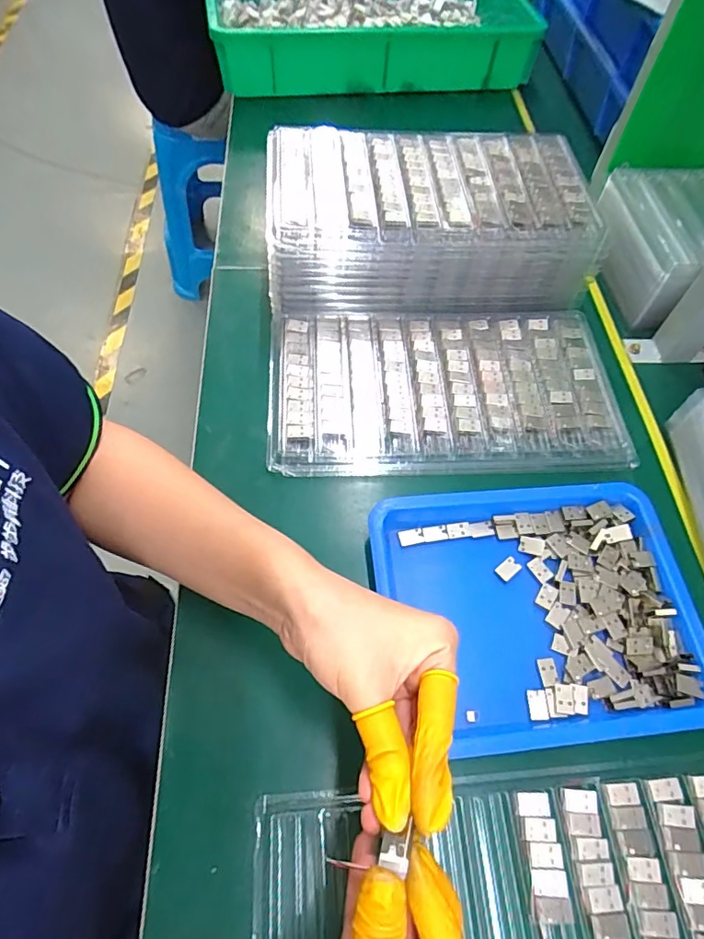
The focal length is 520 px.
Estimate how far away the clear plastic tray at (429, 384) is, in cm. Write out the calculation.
Endpoints: (268, 396), (612, 391)
Physical span ≈ 29.9 cm
Span in pixels = √((612 - 268)² + (396 - 391)²) = 344 px
Distance from the camera = focal length × physical span / span in pixels = 520 × 29.9 / 344 = 45.2 cm
